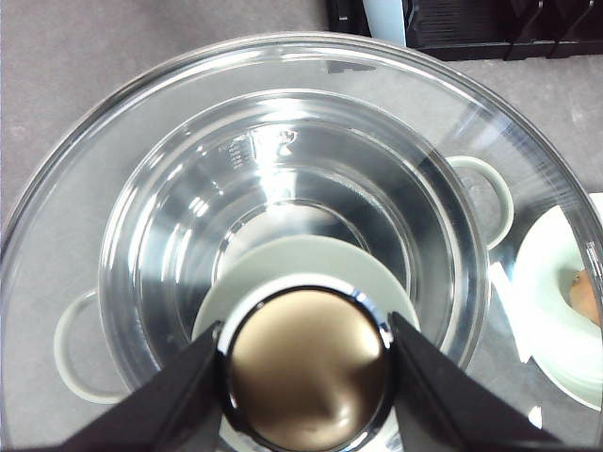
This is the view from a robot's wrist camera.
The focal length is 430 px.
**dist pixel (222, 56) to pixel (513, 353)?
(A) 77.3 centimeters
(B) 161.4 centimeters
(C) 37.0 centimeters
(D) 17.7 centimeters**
C

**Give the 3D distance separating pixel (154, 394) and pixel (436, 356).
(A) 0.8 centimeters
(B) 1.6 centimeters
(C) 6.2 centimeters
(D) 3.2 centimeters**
C

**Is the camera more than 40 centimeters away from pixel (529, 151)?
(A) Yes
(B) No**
B

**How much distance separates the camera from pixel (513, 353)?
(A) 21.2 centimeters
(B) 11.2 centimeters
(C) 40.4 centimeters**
C

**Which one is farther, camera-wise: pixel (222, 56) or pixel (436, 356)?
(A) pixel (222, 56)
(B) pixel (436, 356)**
A

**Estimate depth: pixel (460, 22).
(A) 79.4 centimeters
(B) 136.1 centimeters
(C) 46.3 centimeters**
C

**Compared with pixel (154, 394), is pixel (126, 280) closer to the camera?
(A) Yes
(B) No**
B

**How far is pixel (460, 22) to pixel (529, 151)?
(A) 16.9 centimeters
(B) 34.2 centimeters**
B

